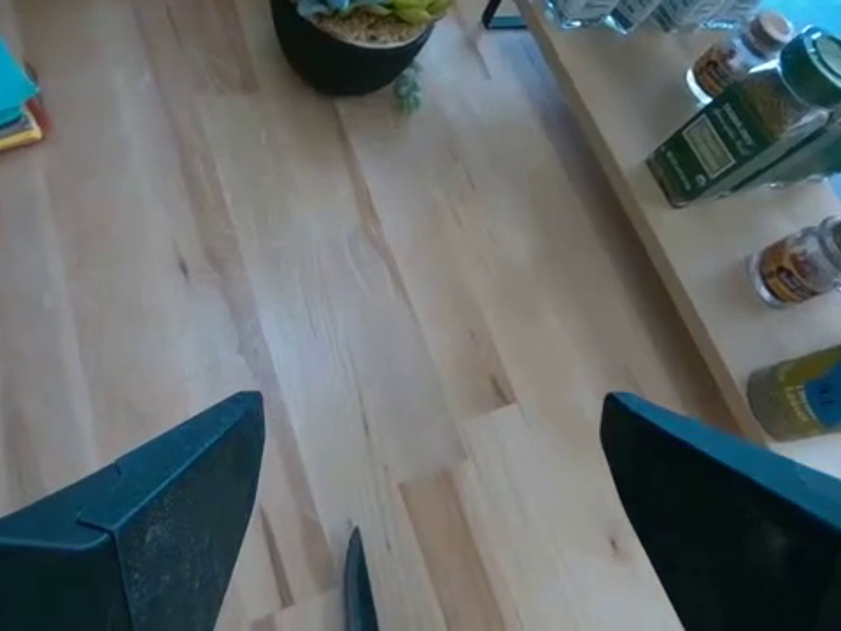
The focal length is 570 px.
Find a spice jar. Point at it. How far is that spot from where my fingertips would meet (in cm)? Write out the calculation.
Where the fingertips would meet: pixel (436, 413), depth ≈ 10.9 cm
Spice jar: pixel (833, 253), depth ≈ 32.3 cm
Ahead = object depth − fingertip depth = 32.3 − 10.9 = 21.4 cm
Right of the fingertips ≈ 24.9 cm
Down from the fingertips ≈ -5.5 cm
Distance = √(ahead² + right² + down²) = √(21.4² + 24.9² + (-5.5)²) = 33.3 cm
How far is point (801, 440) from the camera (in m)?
0.323
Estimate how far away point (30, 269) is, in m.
0.275
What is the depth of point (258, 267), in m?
0.312
